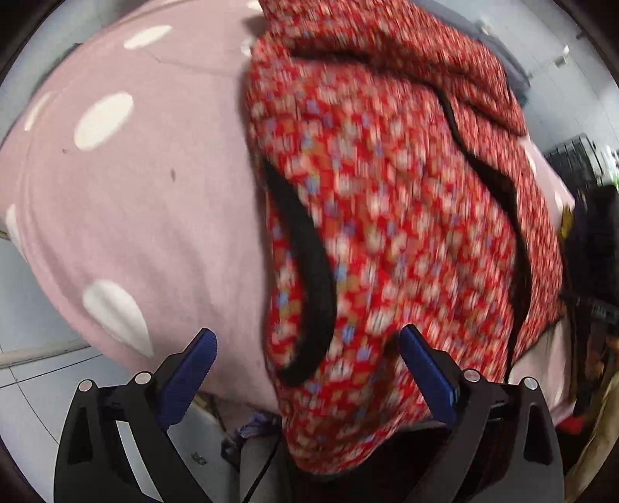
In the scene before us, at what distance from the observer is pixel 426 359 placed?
8.3cm

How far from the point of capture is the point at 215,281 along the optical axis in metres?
0.152

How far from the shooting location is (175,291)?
0.145 metres

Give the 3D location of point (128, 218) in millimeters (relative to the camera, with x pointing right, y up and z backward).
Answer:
(-140, 33, -144)

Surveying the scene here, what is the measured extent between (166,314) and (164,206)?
7.9 cm

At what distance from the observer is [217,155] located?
0.165 metres

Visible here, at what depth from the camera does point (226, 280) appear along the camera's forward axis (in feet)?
0.503

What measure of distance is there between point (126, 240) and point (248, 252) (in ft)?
0.327

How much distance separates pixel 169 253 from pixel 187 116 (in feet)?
0.422

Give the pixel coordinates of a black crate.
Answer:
(576, 163)

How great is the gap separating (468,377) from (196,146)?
0.739ft

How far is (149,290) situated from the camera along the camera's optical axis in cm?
14.1

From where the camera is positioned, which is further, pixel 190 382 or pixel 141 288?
pixel 141 288

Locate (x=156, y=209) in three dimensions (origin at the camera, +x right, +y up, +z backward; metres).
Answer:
(-0.115, 0.039, -0.150)

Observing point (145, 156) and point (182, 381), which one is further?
point (145, 156)

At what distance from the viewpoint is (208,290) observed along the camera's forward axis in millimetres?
150

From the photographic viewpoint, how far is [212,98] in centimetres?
17.4
